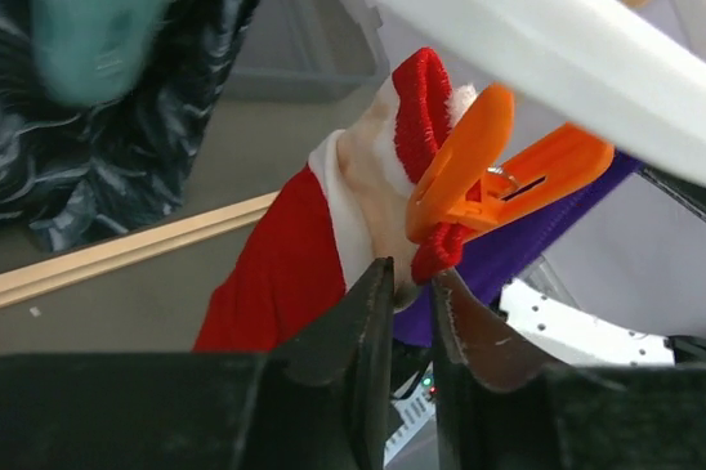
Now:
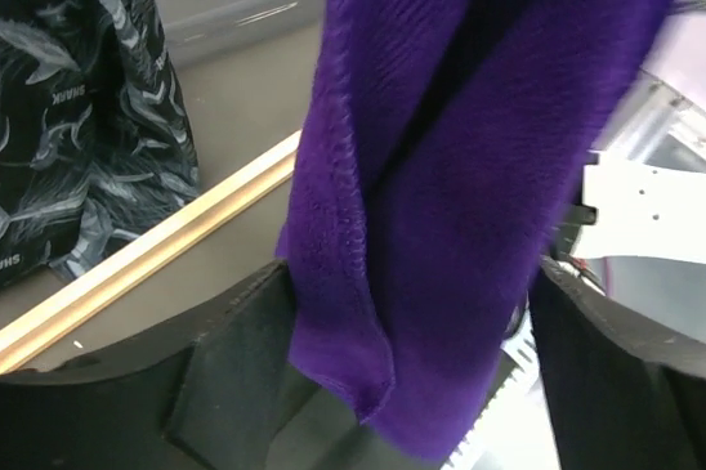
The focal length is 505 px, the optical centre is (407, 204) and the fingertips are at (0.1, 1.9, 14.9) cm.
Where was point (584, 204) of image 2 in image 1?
[500, 308]
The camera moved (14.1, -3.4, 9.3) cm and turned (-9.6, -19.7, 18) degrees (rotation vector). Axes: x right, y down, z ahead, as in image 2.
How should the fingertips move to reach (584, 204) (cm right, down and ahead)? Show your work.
Match in image 1: (500, 308)
Lens distortion: small
Without the rotation = (500, 308) rotated by (9.6, 19.7, -18) degrees = (713, 164)
Disparity in x = 713 − 584 = 129 px
Pixels from centre = 713 − 407 = 306 px
Depth = (focal length × move right − pixels from centre × move ahead) / disparity = (505 × 14.1 − 306 × 9.3) / 129 = (7120.5 − 2845.8) / 129 = 4274.7 / 129 = 33.1 cm
Right of the camera = (x − centre x) × depth / focal length = (584 − 407) × 33.1 / 505 = 11.6 cm
Down from the camera = (y − centre y) × depth / focal length = (204 − 204) × 33.1 / 505 = 0.0 cm
From the fingertips = (right, down, depth) − fingertips = (11.6, 0.0, 33.1) − (0.1, 1.9, 14.9) = (11.5, -1.9, 18.2) cm
Would closing now pinch that exact spot? no
